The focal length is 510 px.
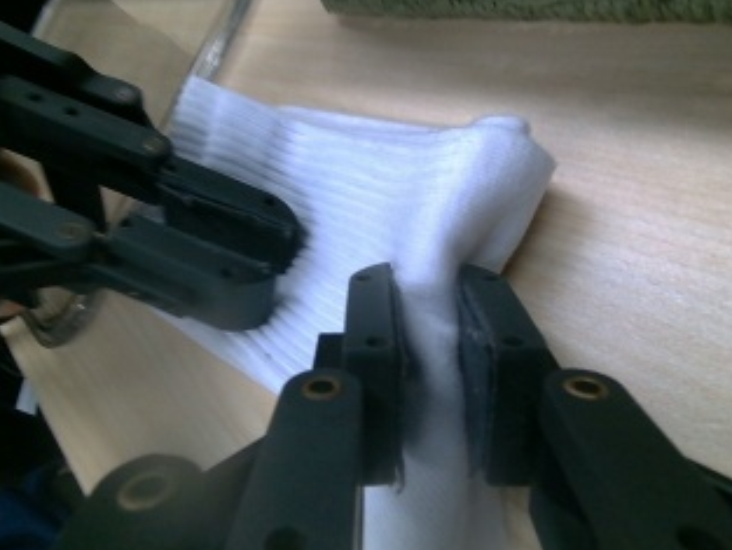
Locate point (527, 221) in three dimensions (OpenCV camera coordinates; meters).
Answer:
(0.035, -0.012, 0.108)

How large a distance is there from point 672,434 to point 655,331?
19 mm

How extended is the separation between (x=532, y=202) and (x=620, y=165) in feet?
0.08

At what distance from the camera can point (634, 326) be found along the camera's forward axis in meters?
0.10

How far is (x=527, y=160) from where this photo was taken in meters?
0.09

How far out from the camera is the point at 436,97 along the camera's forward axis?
145 millimetres

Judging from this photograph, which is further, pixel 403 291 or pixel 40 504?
pixel 40 504

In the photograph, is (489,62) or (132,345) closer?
(489,62)

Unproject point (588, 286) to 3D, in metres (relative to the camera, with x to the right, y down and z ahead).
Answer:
(0.046, 0.002, 0.104)

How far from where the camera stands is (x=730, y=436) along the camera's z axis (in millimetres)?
83

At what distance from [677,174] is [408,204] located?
0.06m

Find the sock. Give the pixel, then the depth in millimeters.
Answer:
(410, 193), 104 millimeters

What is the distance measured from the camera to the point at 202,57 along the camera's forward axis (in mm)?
230

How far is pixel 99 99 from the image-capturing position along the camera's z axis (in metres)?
0.15

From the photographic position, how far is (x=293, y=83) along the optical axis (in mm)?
189

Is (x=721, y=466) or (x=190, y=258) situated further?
(x=190, y=258)

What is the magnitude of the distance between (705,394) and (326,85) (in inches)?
5.70

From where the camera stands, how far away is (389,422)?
7.2 centimetres
